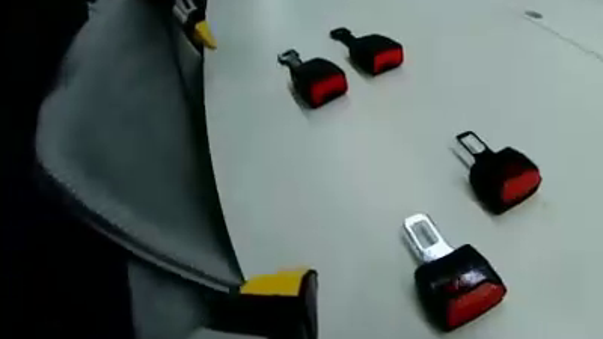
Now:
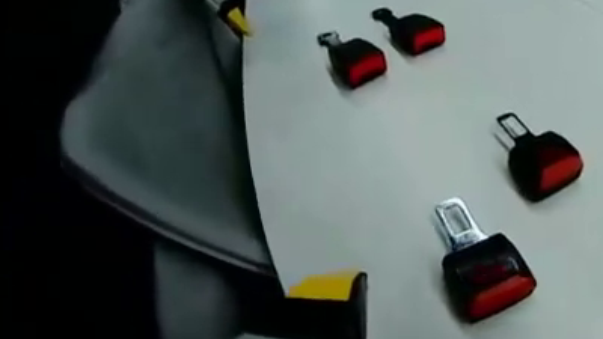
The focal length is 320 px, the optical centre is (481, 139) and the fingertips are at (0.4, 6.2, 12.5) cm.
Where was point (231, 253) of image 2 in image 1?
[203, 274]
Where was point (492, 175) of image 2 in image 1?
[453, 191]
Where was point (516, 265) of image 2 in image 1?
[486, 274]
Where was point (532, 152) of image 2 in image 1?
[492, 168]
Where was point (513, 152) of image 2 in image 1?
[473, 169]
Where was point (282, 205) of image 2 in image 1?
[249, 224]
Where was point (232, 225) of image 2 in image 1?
[202, 244]
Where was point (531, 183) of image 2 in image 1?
[492, 197]
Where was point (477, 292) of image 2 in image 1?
[450, 302]
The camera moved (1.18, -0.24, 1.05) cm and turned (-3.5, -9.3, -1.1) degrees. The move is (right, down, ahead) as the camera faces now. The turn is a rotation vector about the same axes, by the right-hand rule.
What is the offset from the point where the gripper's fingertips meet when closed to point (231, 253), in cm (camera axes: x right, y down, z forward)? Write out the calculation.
Match in image 1: (203, 274)
Lens distortion: too large to triangulate
Depth ≈ 17.3 cm
Right of the camera ≈ -18.7 cm
Down from the camera ≈ 8.6 cm
Offset = (right, down, depth) − fingertips = (-18.7, 8.6, 17.3) − (0.4, 6.2, 12.5) = (-19.1, 2.4, 4.8) cm
Between the fingers? no
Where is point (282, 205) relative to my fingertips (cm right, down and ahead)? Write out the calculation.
Match in image 1: (249, 224)
Lens distortion: too large to triangulate
Depth ≈ 23.0 cm
Right of the camera ≈ -16.9 cm
Down from the camera ≈ 5.7 cm
Offset = (right, down, depth) − fingertips = (-16.9, 5.7, 23.0) − (0.4, 6.2, 12.5) = (-17.3, -0.5, 10.5) cm
Between the fingers? no
